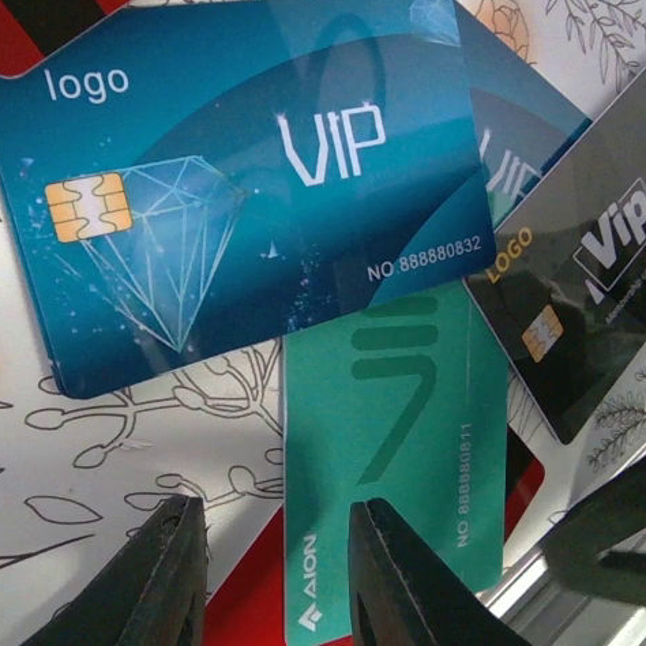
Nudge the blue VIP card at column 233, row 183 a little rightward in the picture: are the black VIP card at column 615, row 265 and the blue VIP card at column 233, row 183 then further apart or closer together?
Closer together.

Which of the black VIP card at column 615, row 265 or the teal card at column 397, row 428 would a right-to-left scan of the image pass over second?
The teal card.

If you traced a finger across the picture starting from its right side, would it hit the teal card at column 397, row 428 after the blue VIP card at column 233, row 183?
No.

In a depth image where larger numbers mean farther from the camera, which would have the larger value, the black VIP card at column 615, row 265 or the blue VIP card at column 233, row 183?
The black VIP card.

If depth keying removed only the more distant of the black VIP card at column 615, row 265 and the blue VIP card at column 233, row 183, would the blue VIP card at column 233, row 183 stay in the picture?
Yes.

